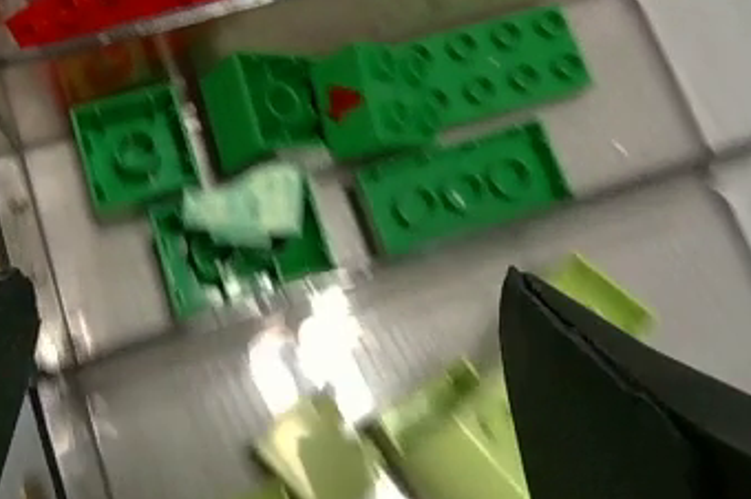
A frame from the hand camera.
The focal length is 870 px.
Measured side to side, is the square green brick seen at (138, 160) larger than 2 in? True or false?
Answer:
False.
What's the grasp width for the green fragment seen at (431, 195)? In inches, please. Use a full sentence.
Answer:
The real-world width of the green fragment seen at (431, 195) is close to 1.1 in.
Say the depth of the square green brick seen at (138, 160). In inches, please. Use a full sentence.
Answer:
From where the picture was taken, the square green brick seen at (138, 160) is about 10.2 in away.
